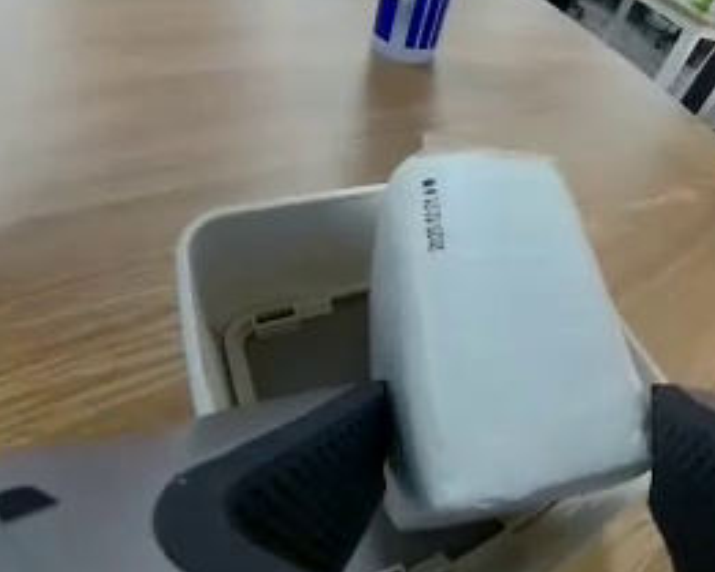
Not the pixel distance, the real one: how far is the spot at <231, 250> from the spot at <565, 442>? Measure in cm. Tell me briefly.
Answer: It's about 11.8 cm.
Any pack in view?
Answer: Yes
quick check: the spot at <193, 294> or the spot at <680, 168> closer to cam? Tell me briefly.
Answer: The spot at <193, 294>, I think.
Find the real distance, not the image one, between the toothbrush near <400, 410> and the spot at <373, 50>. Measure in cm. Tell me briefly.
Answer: I don't see the toothbrush anywhere in the frame.
